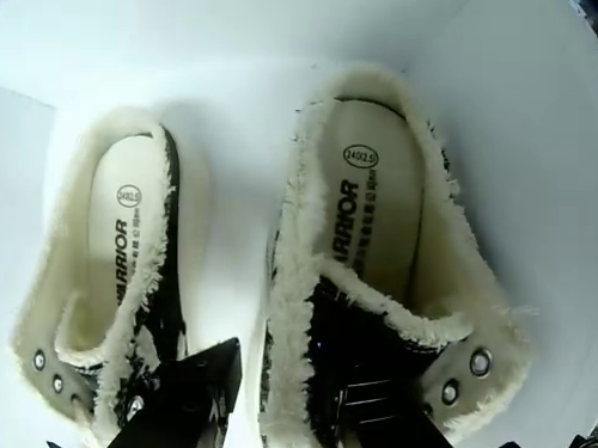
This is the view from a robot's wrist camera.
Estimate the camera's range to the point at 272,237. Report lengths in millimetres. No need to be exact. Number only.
140
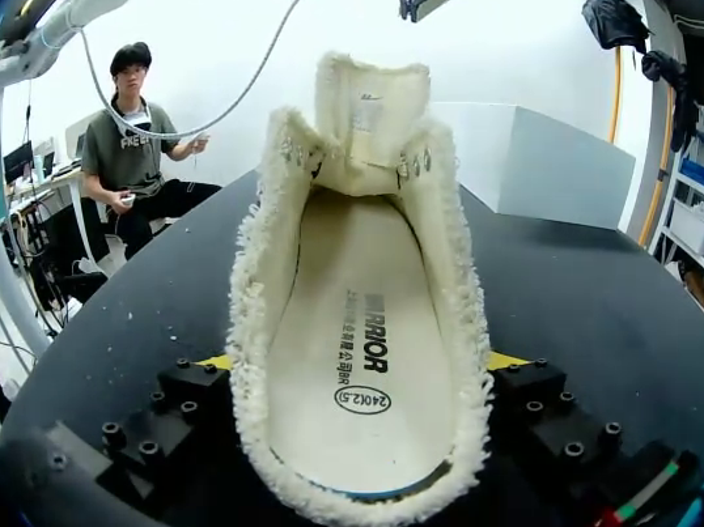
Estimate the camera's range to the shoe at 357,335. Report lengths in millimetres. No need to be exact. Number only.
110
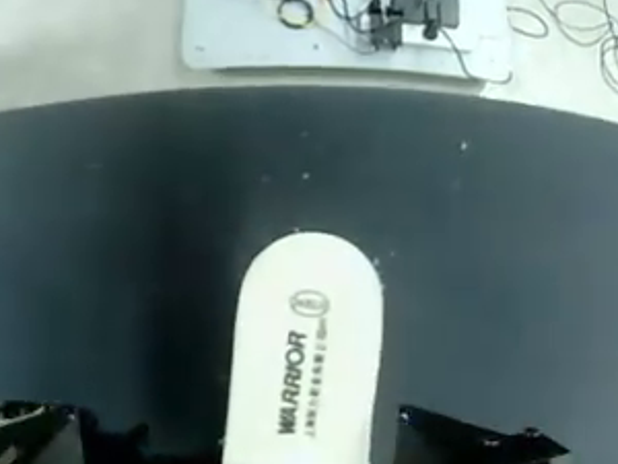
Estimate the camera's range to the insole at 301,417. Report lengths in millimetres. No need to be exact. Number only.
191
